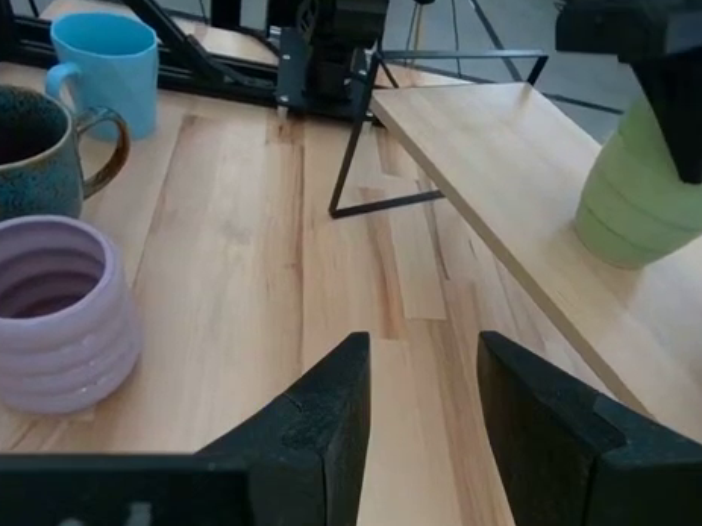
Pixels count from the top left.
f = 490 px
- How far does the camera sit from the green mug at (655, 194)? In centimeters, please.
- In camera coordinates, the green mug at (655, 194) has a depth of 27.6 centimeters.
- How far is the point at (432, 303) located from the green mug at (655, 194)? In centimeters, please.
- From the point at (432, 303) to the green mug at (655, 194) it is 22.9 centimeters.
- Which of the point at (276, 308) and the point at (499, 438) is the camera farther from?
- Of the point at (276, 308) and the point at (499, 438), the one with the larger depth is the point at (276, 308).
